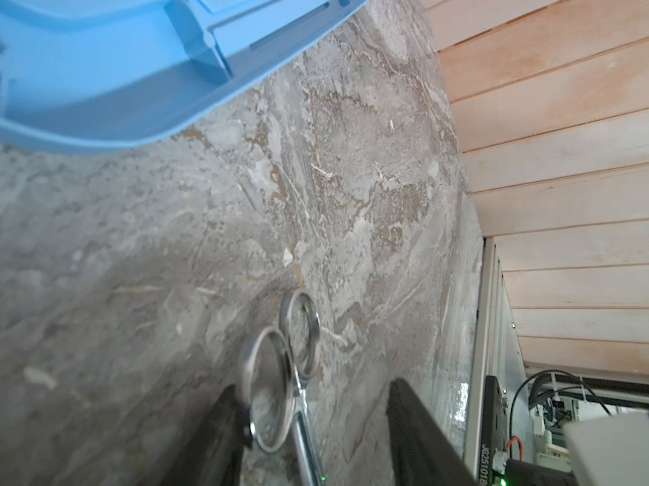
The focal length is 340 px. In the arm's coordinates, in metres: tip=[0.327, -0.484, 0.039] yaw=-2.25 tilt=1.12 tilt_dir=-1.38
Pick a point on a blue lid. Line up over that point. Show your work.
Blue lid: pixel (66, 22)
Going straight down, the gripper lands at: (255, 392)
Error right in the picture ~ -0.069 m
Error up in the picture ~ 0.078 m
Picture right, in the arm's axes = (cos(yaw), sin(yaw)) = (cos(-2.25), sin(-2.25)) = (-0.628, -0.778)
Picture up, in the arm's axes = (-sin(yaw), cos(yaw)) = (0.778, -0.628)
Move = error right * picture right + error up * picture up = -0.069 * (-0.628, -0.778) + 0.078 * (0.778, -0.628) = (0.104, 0.005) m
New position = tip + move = (0.327, -0.484) + (0.104, 0.005) = (0.431, -0.479) m
Distance to move = sqrt(0.104**2 + 0.005**2) = 0.104 m
Lined up before moving (within 0.02 m)? 0.104 >= 0.02, so no
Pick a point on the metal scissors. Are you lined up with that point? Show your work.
Metal scissors: pixel (297, 371)
Going straight down, the gripper lands at: (255, 392)
Error right in the picture ~ 0.017 m
Error up in the picture ~ 0.004 m
Picture right, in the arm's axes = (cos(yaw), sin(yaw)) = (cos(-2.25), sin(-2.25)) = (-0.628, -0.778)
Picture up, in the arm's axes = (-sin(yaw), cos(yaw)) = (0.778, -0.628)
Move = error right * picture right + error up * picture up = 0.017 * (-0.628, -0.778) + 0.004 * (0.778, -0.628) = (-0.008, -0.016) m
New position = tip + move = (0.327, -0.484) + (-0.008, -0.016) = (0.319, -0.500) m
Distance to move = sqrt((-0.008)**2 + (-0.016)**2) = 0.018 m
Lined up (within 0.02 m)? 0.018 < 0.02, so yes
